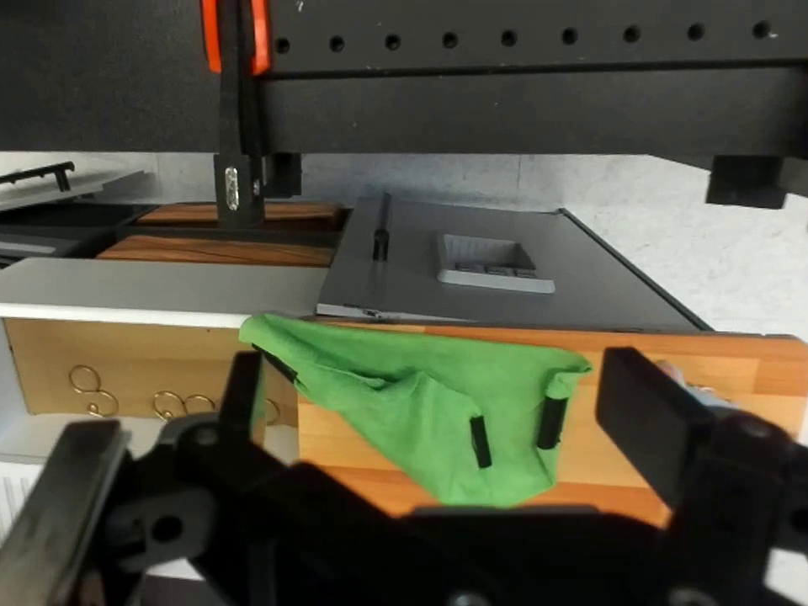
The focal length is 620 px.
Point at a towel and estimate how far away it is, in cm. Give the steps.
Location: (402, 387)
Edges: (402, 469), (418, 333)
Apparent span = sqrt((418 - 402)**2 + (469 - 333)**2) = 137 px
Real span ~ 11.0 cm
Distance from the camera = focal length * real span / apparent span = 620 * 11.0 / 137 = 49.8 cm
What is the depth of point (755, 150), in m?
0.27
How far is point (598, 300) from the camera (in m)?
0.56
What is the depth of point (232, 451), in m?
0.11
